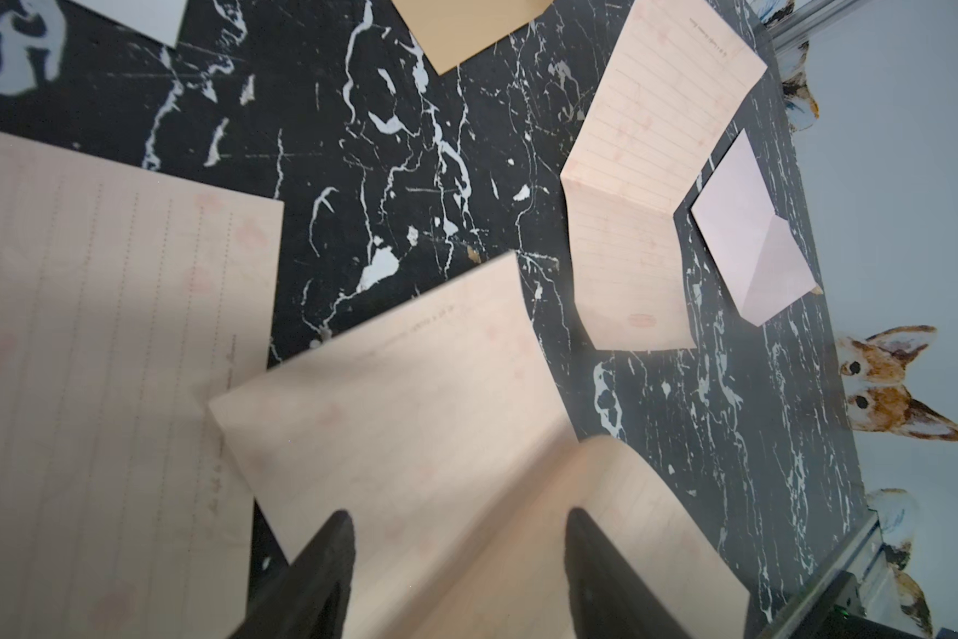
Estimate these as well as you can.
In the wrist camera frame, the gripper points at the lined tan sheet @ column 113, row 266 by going up.
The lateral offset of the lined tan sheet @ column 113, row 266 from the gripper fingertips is ten centimetres left.
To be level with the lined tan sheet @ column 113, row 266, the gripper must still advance four centimetres.
